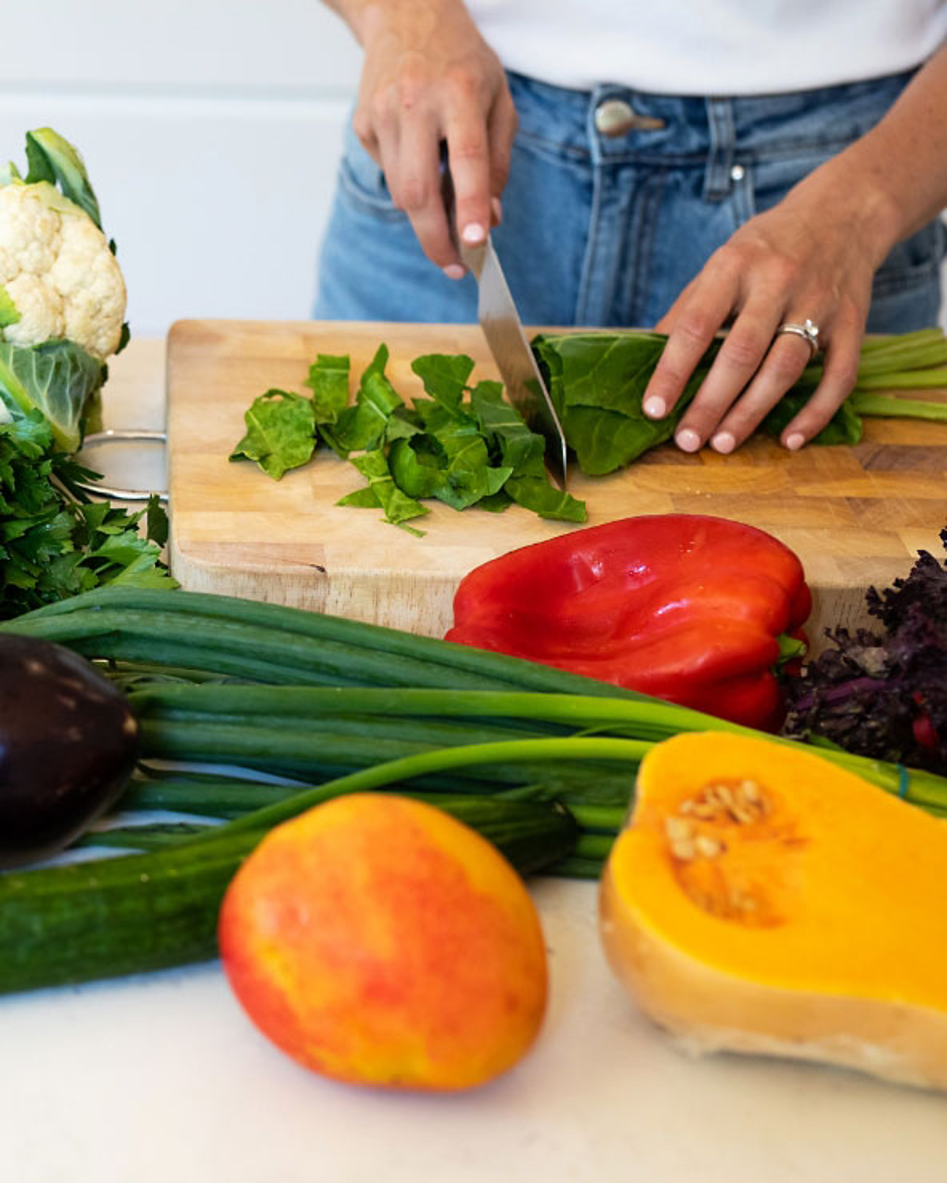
Query: the mango further from lens than the kitchen knife
Result: No.
Query: How far away from the viewer does the jeans belt loop sit? In inches, please.
Result: 39.9
Query: depth of the red bell pepper
In inches, please.
Result: 30.5
Query: Is pixel (407,680) farther from the camera than the blue jeans?
Result: No.
Query: How far does the camera sit from pixel (195,542)? In inches, please.
Result: 32.1
Query: I need to know which is nearer the camera, pixel (725,667) or pixel (560,304).
Result: pixel (725,667)
Query: What is the Euclidean distance between the jeans belt loop at (719,149) and the mango at (386,947)? In inches, please.
Result: 21.4
